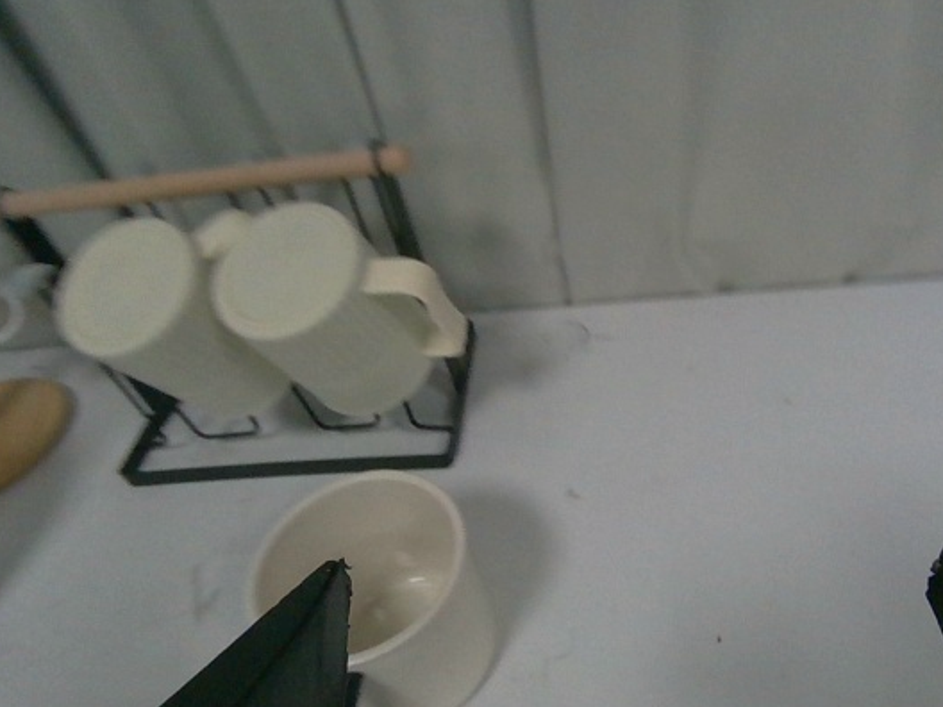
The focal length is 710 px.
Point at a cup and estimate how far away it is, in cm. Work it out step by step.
Location: (350, 320)
Endpoints: (247, 233), (426, 375)
Size in pixels = sqrt((426 - 247)**2 + (375 - 233)**2) = 228 px
True size ~ 11.6 cm
Depth = focal length * true size / size in pixels = 710 * 11.6 / 228 = 36.1 cm
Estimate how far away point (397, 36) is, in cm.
36.5
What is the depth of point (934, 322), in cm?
47.6
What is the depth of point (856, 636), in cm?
33.5
